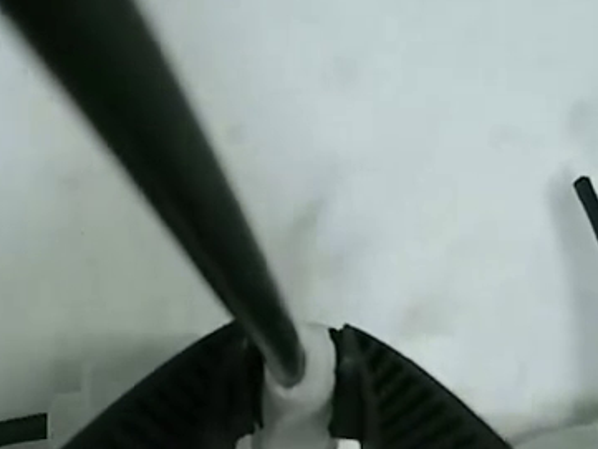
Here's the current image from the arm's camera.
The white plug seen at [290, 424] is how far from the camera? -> 4.8 inches
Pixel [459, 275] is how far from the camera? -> 6.7 inches
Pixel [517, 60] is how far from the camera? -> 7.3 inches
